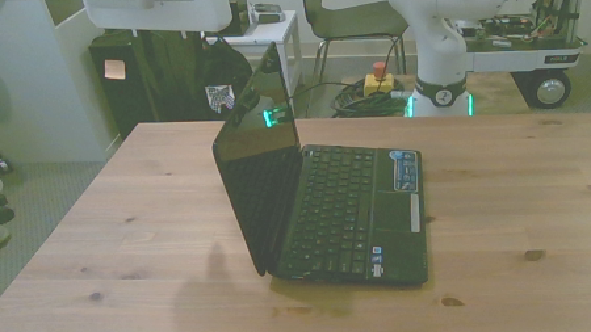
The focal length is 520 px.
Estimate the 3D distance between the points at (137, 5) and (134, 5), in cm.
0.4
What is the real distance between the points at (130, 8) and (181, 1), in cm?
8.0
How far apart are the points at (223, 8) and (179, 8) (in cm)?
5.5
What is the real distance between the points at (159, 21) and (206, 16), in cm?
7.2
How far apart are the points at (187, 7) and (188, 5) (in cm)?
0.3
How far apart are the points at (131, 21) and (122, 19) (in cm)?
1.3
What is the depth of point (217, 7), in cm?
63.3
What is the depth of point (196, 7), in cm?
63.6
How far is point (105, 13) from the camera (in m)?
0.679
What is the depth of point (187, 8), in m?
0.640
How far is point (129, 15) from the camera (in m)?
0.669
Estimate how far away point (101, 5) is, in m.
0.674
